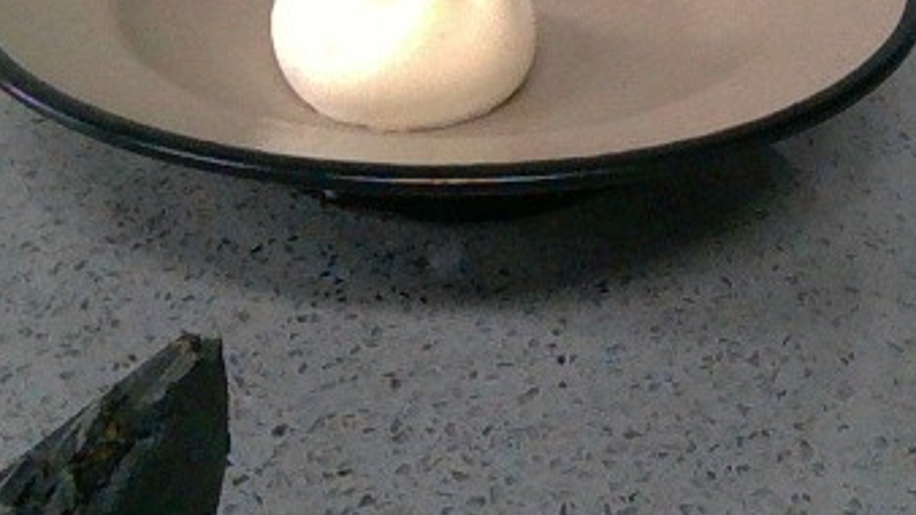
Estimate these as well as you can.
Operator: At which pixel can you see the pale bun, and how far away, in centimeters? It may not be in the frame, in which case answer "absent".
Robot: <405, 23>, 22 centimeters
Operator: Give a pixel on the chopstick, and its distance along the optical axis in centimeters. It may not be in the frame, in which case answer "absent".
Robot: absent
